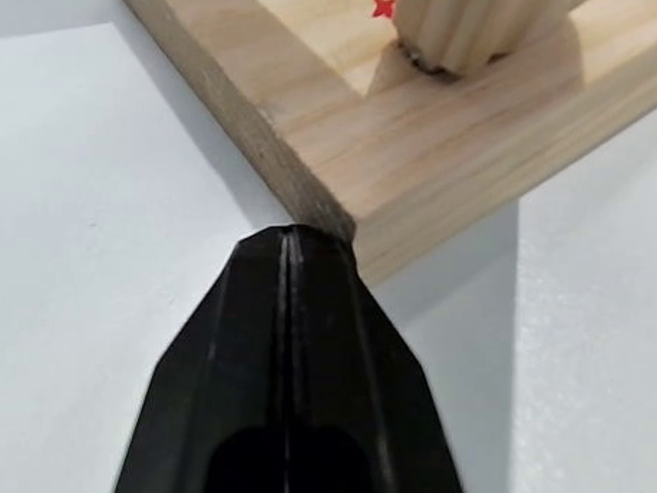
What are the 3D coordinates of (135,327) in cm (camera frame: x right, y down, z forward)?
(-4.5, 1.9, 9.8)

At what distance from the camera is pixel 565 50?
100mm

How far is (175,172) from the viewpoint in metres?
0.121

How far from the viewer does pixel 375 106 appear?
91mm

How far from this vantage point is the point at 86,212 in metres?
0.112

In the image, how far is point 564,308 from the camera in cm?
10.6

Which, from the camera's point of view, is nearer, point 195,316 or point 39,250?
point 195,316

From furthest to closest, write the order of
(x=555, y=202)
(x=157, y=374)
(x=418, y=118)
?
(x=555, y=202) > (x=418, y=118) > (x=157, y=374)

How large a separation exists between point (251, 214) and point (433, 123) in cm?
5.2

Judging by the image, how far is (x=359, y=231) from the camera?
0.079 meters

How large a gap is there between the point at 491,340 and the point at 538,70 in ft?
0.195

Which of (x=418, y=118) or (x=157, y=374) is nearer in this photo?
(x=157, y=374)

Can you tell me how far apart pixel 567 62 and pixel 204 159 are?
93 millimetres

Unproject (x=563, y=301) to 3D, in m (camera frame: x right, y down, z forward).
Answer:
(0.054, 0.013, 0.106)

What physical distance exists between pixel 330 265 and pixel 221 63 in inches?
2.44

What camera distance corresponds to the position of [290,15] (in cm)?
10.9

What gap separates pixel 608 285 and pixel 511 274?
0.022 meters

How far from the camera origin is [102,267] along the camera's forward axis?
10.5cm

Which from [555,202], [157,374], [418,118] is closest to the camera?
[157,374]

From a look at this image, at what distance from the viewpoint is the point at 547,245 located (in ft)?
0.369

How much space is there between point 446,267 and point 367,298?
0.151 ft

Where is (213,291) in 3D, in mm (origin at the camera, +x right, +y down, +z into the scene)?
(-18, 7, 68)

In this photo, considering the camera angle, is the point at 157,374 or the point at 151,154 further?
the point at 151,154
